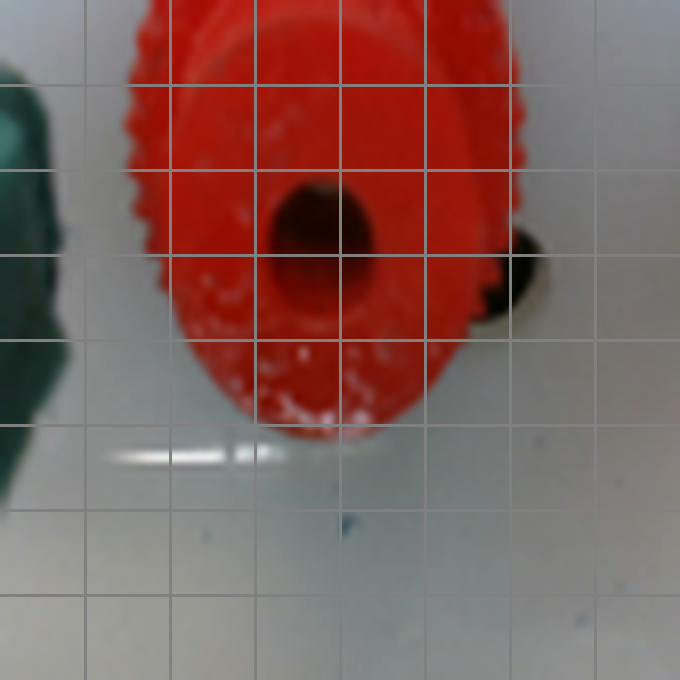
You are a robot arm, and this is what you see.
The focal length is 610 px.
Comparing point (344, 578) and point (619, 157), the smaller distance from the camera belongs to point (619, 157).
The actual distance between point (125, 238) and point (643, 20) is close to 23 cm.
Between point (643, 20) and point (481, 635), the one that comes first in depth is point (643, 20).
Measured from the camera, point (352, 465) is 26 cm away.
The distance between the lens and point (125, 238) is 25 cm.
